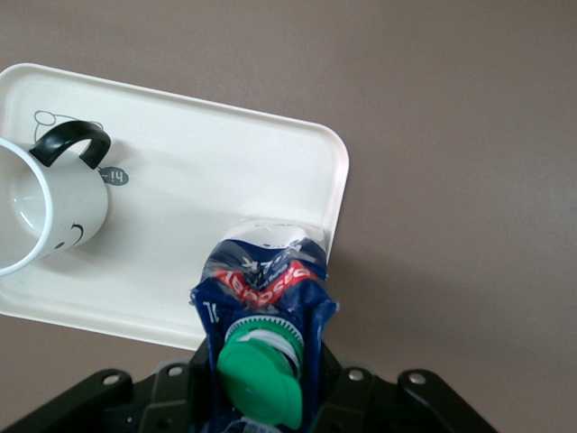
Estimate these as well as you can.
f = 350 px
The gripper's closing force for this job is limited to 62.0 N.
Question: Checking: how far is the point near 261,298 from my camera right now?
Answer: Approx. 13.6 centimetres

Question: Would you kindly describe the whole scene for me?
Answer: A pale rectangular tray rests on a plain brownish-grey surface, with a white mug with a black handle lying on its side at the left. In the foreground, a black gripper is around a dark blue package with red and white lettering and a green cap.

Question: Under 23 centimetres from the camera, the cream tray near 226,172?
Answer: Nope

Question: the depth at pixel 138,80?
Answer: Approx. 30.3 centimetres

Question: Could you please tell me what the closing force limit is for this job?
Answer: The closing force limit is 62.0 N.

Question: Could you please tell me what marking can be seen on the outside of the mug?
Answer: Small black curved lines

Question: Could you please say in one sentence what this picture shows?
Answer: A black gripper holds a dark blue package with a green cap near a white tray that has a white mug on it.

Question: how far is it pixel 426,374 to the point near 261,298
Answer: Approx. 6.3 centimetres

